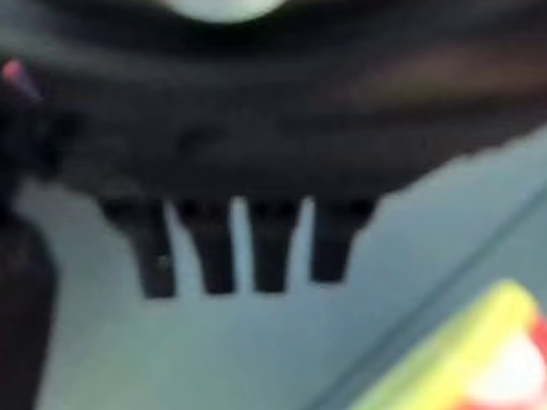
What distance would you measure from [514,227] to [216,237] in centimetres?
19.1

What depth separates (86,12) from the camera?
51 millimetres

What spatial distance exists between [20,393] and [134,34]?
0.062 metres

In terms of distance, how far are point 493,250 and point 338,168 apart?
8.33 inches

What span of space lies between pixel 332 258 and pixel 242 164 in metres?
0.076

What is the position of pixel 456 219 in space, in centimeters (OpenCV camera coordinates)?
(9.8, 0.9, 26.4)

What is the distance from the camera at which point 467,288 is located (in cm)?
25.1

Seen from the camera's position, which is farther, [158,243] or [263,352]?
[263,352]

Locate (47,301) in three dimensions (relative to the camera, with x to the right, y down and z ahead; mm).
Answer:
(-38, 16, 79)

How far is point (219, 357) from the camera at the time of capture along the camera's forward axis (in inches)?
10.96

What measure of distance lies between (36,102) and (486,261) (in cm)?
24.2

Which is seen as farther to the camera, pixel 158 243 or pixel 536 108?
pixel 158 243

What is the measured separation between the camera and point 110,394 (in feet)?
0.956

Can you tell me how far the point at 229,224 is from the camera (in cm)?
12.2

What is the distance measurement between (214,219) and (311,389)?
175 millimetres

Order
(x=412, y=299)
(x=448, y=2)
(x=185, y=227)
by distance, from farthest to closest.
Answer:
(x=412, y=299), (x=185, y=227), (x=448, y=2)

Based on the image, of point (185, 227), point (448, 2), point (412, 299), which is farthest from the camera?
point (412, 299)

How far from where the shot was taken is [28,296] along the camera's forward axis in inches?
2.94

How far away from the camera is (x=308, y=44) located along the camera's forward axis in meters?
0.056

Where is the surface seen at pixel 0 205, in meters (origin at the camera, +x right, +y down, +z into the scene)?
(-0.040, 0.000, 0.071)

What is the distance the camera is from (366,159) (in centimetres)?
7.0

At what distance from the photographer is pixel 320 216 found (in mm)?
124

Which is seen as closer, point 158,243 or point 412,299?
point 158,243
